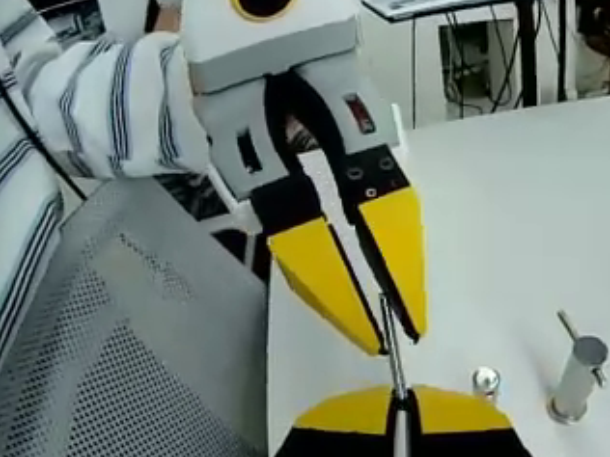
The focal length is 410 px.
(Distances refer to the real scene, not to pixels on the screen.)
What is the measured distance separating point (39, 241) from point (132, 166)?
94mm

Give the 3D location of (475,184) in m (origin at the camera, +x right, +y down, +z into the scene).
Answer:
(0.176, -0.046, 0.396)

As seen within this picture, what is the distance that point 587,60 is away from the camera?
183.7 cm

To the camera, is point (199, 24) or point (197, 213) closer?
point (199, 24)

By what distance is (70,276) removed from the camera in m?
0.22

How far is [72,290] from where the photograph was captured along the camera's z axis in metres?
0.22

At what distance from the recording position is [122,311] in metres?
0.24

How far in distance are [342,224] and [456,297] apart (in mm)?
148

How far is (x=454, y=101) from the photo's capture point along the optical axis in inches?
91.97

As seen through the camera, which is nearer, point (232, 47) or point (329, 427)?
point (329, 427)

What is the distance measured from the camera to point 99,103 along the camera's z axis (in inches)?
10.11

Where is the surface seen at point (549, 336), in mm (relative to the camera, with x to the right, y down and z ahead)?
(162, 77, 236)

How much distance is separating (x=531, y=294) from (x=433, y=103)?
188.7 centimetres

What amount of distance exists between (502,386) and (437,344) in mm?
56

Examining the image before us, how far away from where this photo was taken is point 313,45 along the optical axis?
0.17 meters

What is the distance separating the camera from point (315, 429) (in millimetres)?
81

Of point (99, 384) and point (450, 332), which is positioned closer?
point (99, 384)
